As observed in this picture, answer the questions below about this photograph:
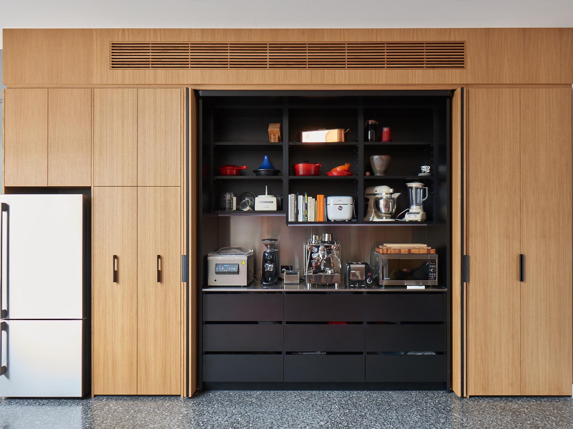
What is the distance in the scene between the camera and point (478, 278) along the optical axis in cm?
275

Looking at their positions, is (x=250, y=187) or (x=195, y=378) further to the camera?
(x=250, y=187)

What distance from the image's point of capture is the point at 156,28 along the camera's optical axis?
276cm

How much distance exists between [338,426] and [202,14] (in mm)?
2905

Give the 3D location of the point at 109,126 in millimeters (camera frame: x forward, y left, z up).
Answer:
(2746, 1292, 643)

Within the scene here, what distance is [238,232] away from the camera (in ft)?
11.2

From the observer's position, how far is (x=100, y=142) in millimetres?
2740

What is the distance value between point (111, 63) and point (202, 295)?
1.85 m

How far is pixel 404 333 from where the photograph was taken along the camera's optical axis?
9.34 ft

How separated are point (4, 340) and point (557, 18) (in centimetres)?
450

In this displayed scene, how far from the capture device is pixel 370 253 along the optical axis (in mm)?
3352

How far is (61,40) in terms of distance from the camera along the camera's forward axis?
273 cm

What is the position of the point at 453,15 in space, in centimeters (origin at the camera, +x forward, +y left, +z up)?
(261, -116, 139)

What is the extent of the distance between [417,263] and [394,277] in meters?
0.21

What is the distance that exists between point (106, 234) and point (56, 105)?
1009 mm

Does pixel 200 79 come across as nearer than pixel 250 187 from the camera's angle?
Yes

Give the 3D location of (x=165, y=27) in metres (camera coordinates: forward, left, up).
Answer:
(2.77, 0.89, 1.38)

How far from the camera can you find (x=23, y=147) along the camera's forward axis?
2738 mm

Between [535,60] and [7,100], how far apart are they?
3.85 m

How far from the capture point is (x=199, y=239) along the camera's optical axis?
2.88 meters

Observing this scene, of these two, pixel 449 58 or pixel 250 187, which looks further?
pixel 250 187
